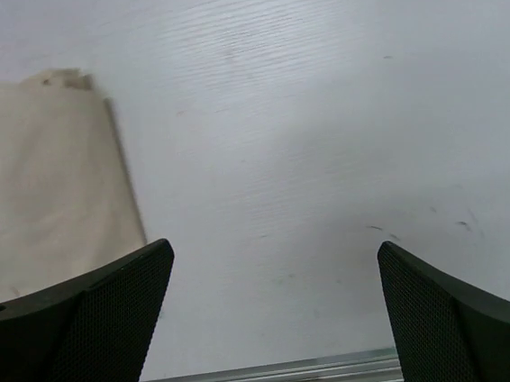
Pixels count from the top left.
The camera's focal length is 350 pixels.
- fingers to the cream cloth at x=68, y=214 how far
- 29.2 cm
